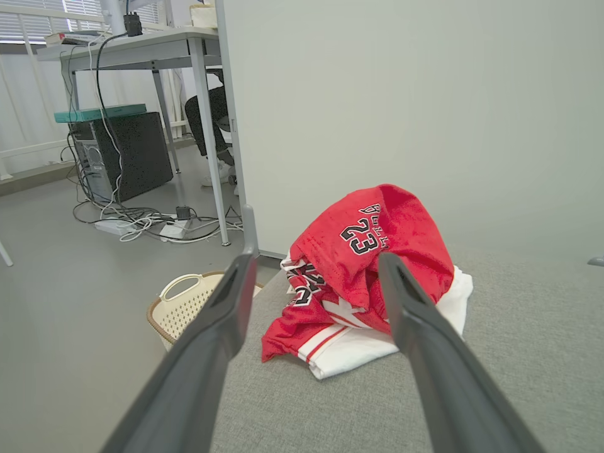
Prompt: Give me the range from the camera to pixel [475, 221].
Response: From where the picture was taken, pixel [475, 221] is about 0.747 m away.

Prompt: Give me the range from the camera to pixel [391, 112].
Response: From where the picture was taken, pixel [391, 112] is about 0.746 m away.

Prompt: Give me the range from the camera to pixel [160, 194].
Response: From where the picture was taken, pixel [160, 194] is about 2.160 m away.

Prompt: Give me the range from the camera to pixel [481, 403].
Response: From where the picture was taken, pixel [481, 403] is about 0.052 m away.

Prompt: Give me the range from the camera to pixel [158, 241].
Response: From where the picture was taken, pixel [158, 241] is about 1.476 m away.

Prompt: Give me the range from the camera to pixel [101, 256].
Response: From where the picture was taken, pixel [101, 256] is about 1.370 m away.

